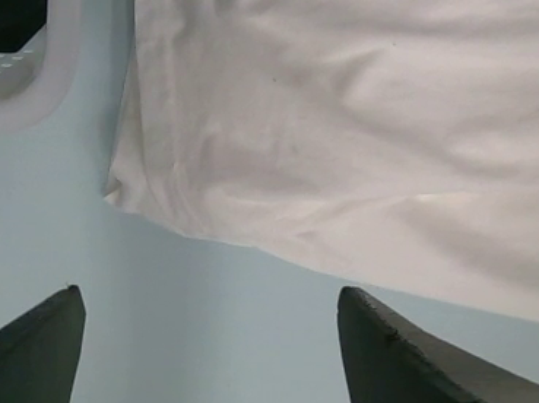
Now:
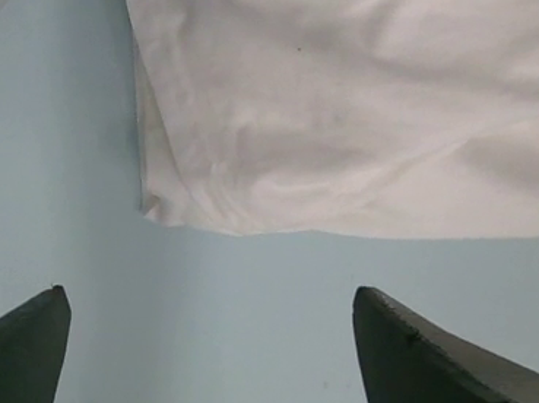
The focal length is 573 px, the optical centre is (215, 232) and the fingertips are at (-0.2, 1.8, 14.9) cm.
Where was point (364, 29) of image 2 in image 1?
[335, 78]
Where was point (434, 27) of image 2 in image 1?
[396, 91]
